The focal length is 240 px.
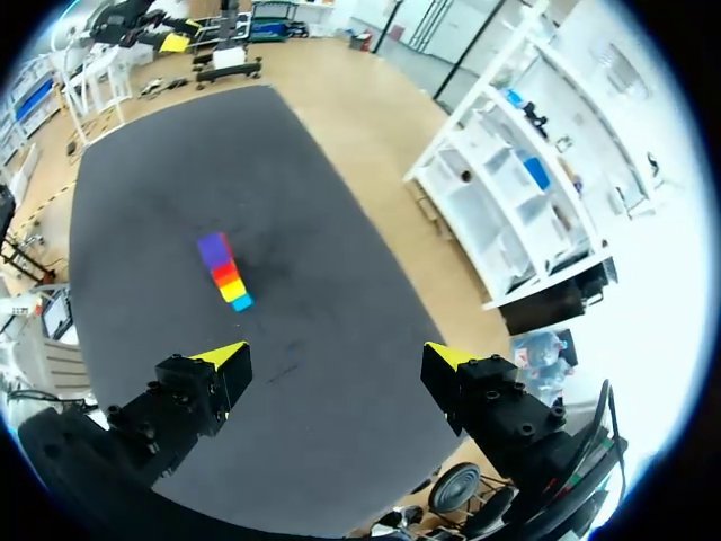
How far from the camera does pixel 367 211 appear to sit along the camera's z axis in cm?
145.3

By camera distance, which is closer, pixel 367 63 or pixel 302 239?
pixel 302 239

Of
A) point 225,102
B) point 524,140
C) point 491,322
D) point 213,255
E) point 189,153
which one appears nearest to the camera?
point 213,255

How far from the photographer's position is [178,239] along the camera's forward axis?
0.367 meters

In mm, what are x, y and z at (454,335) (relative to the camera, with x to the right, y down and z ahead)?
(663, 441, 1298)

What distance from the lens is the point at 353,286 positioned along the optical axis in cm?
44.3

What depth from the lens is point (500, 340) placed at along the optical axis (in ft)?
4.552

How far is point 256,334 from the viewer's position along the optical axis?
357mm

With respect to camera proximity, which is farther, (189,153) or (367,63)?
(367,63)

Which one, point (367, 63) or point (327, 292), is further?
point (367, 63)

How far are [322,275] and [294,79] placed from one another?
2346mm

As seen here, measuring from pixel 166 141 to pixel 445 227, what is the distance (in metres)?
1.611

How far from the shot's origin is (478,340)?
4.367 ft

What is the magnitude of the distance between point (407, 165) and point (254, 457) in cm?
195.3

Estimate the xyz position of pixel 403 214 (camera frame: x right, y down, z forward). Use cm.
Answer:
(38.7, -32.1, 153.4)

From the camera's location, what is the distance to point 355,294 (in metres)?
0.438

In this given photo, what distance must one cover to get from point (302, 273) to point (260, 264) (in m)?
0.077

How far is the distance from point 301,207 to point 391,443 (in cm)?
49.9

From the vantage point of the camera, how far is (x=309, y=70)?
6.395ft

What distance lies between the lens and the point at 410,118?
82.31 inches

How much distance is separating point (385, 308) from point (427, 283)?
1023mm

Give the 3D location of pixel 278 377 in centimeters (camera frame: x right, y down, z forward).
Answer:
(-10.7, 18.4, 34.2)

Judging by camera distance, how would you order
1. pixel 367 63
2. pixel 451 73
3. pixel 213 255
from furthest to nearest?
pixel 367 63, pixel 451 73, pixel 213 255
